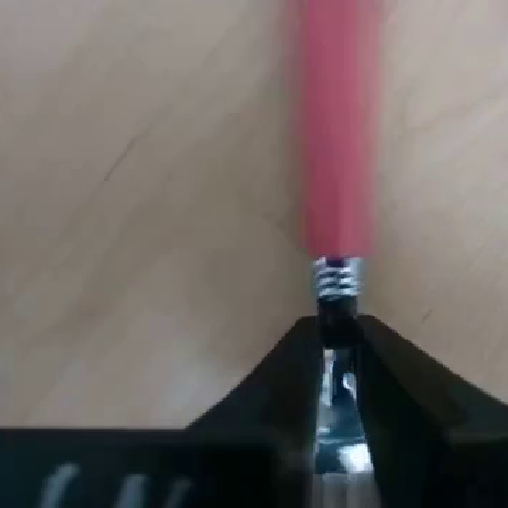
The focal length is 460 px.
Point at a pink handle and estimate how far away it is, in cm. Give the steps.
Pixel: (339, 50)
Edges: (301, 128), (373, 128)
Apparent size = 373 - 301 = 72 px
Actual size ~ 1.8 cm
Depth = focal length * actual size / apparent size = 460 * 1.8 / 72 = 11.5 cm
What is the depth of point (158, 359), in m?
0.126
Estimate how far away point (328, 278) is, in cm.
10.5
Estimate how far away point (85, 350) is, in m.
0.127
